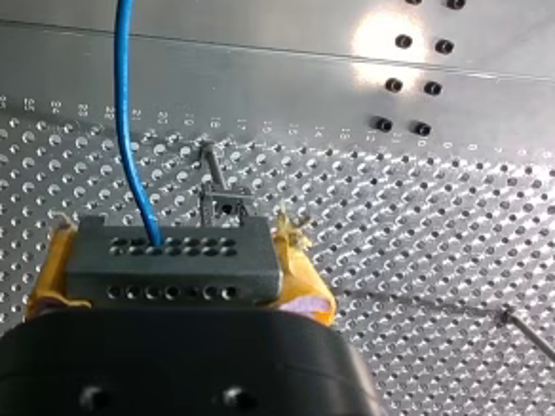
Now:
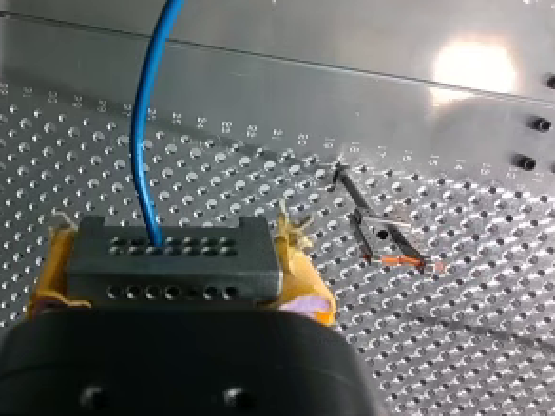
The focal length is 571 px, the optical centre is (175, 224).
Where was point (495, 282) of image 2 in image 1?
[368, 245]
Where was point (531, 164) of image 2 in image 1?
[388, 125]
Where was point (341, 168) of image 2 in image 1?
[204, 144]
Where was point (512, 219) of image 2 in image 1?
[376, 182]
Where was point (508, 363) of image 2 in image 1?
[392, 322]
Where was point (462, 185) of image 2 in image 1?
[324, 152]
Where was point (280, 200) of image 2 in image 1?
[149, 182]
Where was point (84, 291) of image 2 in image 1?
on the gripper
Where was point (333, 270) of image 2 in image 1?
hidden
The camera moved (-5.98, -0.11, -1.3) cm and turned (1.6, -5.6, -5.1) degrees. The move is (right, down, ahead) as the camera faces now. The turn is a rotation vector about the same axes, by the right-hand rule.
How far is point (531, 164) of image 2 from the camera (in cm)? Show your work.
Same point in image 1: (388, 125)
Lens distortion: small
Corrected for the turn = (388, 125) rotated by (-1.6, 5.6, 5.1) degrees = (461, 160)
Parallax in x = 461 − 531 = -70 px
Pixels from centre = 461 − 175 = 286 px
Depth = (focal length × move right − pixels from centre × move ahead) ÷ parallax = (571 × (-5.98) − 286 × (-1.3)) ÷ (-70) = (-3414.58 − (-371.8)) ÷ (-70) = -3042.78 ÷ (-70) = 43.5 cm
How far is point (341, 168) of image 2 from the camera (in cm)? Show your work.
Same point in image 1: (204, 144)
Lens distortion: small
Corrected for the turn = (204, 144) rotated by (-1.6, 5.6, 5.1) degrees = (267, 165)
Parallax in x = 267 − 341 = -74 px
Pixels from centre = 267 − 175 = 92 px
Depth = (focal length × move right − pixels from centre × move ahead) ÷ parallax = (571 × (-5.98) − 92 × (-1.3)) ÷ (-74) = (-3414.58 − (-119.6)) ÷ (-74) = -3294.98 ÷ (-74) = 44.5 cm
